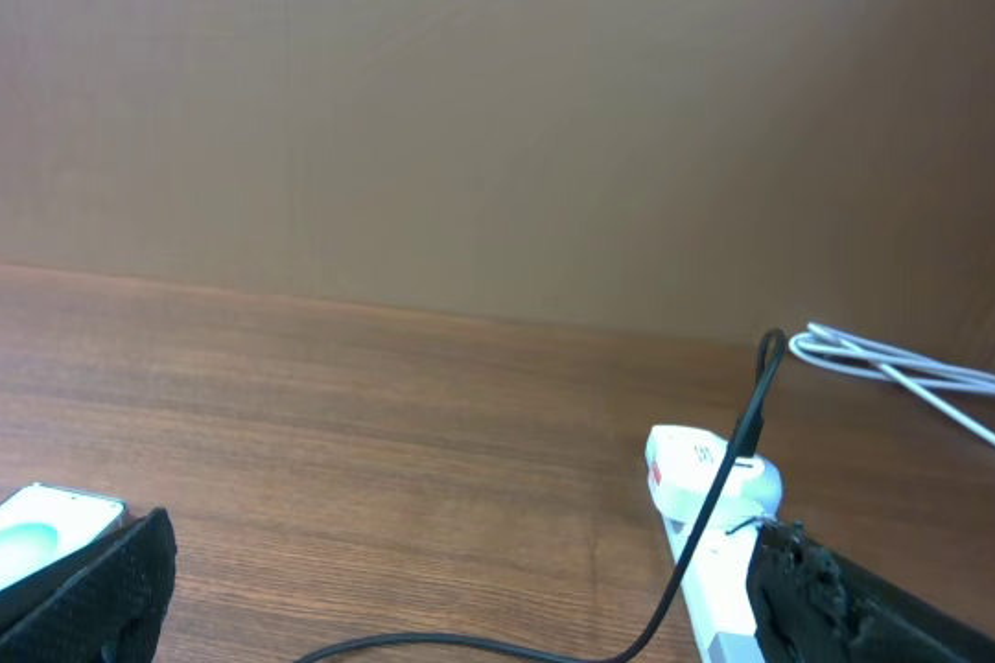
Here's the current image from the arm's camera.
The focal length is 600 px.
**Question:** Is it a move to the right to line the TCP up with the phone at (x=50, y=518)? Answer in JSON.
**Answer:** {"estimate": false}

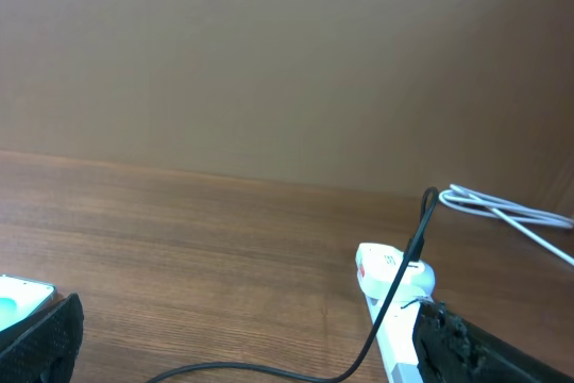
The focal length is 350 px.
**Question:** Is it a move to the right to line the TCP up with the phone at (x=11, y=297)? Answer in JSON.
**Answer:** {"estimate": false}

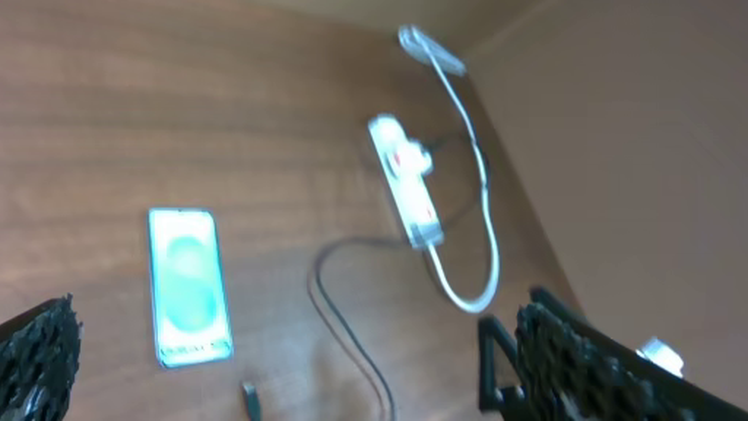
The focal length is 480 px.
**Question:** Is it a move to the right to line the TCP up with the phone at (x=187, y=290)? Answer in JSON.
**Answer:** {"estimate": false}

